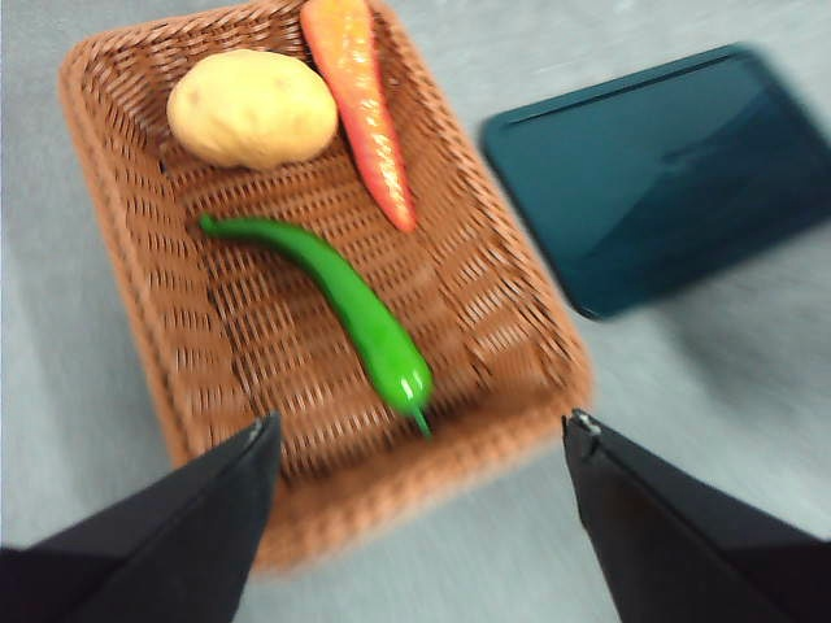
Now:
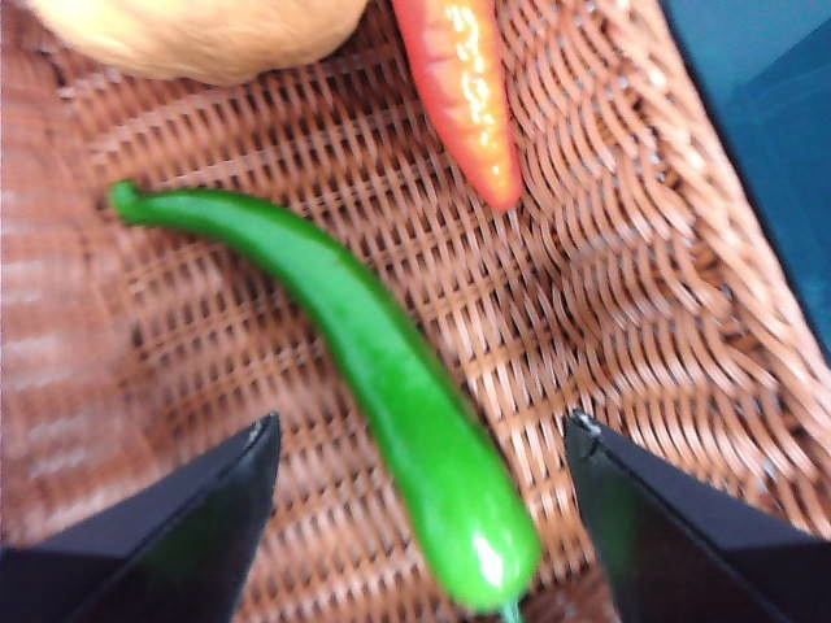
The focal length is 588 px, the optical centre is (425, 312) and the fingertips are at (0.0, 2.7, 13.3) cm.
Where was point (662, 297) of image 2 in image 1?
[482, 261]
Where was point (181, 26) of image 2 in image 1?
[251, 137]
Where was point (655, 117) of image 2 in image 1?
[467, 178]
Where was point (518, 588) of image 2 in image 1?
[423, 403]
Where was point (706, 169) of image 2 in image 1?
[491, 199]
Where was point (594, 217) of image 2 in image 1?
[449, 230]
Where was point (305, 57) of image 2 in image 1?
[303, 157]
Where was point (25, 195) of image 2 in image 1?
[160, 217]
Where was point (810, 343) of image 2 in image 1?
[541, 267]
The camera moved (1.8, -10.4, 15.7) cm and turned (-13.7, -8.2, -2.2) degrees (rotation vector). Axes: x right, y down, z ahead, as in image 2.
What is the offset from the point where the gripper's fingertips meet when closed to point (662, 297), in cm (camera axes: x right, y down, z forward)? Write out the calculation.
Same point in image 1: (482, 261)
Lens distortion: small
Corrected for the turn = (482, 261) rotated by (13.7, 8.2, 2.2) degrees = (579, 114)
Disparity in y = 114 - 297 = -183 px
Pixels from centre = 114 - 312 = -198 px
Depth = (focal length * move down - pixels from centre * move ahead) / disparity = (588 * (-10.4) - (-198) * 15.7) / (-183) = (-6115.2 - (-3108.6)) / (-183) = -3006.6 / (-183) = 16.4 cm
Right of the camera = (x - centre x) * depth / focal length = (662 - 425) * 16.4 / 588 = 6.6 cm
Down from the camera = (y - centre y) * depth / focal length = (297 - 312) * 16.4 / 588 = -0.4 cm
From the fingertips = (right, down, depth) - fingertips = (6.6, -0.4, 16.4) - (0.0, 2.7, 13.3) = (6.6, -3.1, 3.1) cm
Would the fingertips close on that exact spot? no
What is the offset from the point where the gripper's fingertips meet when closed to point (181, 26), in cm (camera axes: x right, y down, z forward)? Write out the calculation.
Same point in image 1: (251, 137)
Lens distortion: small
Corrected for the turn = (251, 137) rotated by (13.7, 8.2, 2.2) degrees = (336, -28)
Disparity in x = 336 - 181 = 155 px
Pixels from centre = 336 - 425 = -89 px
Depth = (focal length * move right - pixels from centre * move ahead) / disparity = (588 * 1.8 - (-89) * 15.7) / 155 = (1058.4 - (-1397.3)) / 155 = 2455.7 / 155 = 15.8 cm
Right of the camera = (x - centre x) * depth / focal length = (181 - 425) * 15.8 / 588 = -6.6 cm
Down from the camera = (y - centre y) * depth / focal length = (26 - 312) * 15.8 / 588 = -7.7 cm
From the fingertips = (right, down, depth) - fingertips = (-6.6, -7.7, 15.8) - (0.0, 2.7, 13.3) = (-6.6, -10.4, 2.5) cm
Would the fingertips close on that exact spot? no
